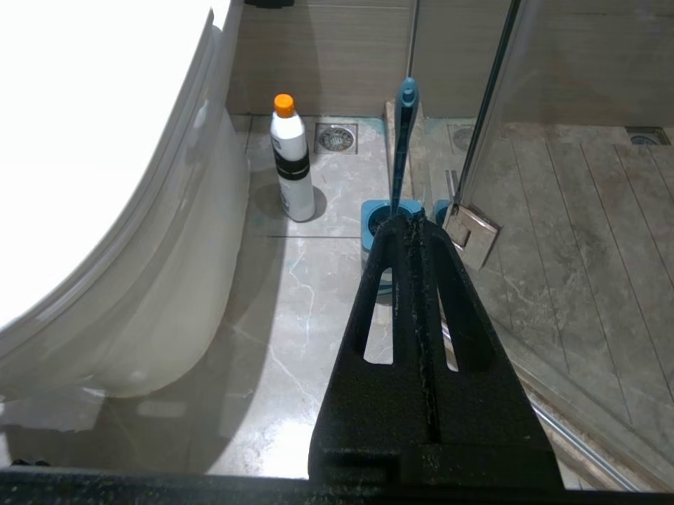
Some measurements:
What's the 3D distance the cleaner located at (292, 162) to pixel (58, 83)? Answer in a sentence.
Pixel (58, 83) lies at a distance from the cleaner located at (292, 162) of about 36.5 cm.
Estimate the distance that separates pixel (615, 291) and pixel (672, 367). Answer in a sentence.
The straight-line distance between pixel (615, 291) and pixel (672, 367) is 11.8 cm.
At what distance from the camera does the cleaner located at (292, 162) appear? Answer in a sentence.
The photo places the cleaner located at (292, 162) at a depth of 80.7 cm.
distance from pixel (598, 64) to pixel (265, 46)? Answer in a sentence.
From pixel (598, 64) to pixel (265, 46) it is 79.8 cm.
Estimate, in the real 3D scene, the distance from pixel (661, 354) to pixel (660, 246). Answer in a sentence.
As the crow flies, pixel (661, 354) to pixel (660, 246) is 15.8 cm.
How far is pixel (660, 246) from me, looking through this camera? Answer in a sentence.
The depth of pixel (660, 246) is 38.8 cm.
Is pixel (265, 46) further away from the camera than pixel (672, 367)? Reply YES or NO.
YES.
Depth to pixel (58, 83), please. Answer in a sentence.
The photo places pixel (58, 83) at a depth of 53.0 cm.
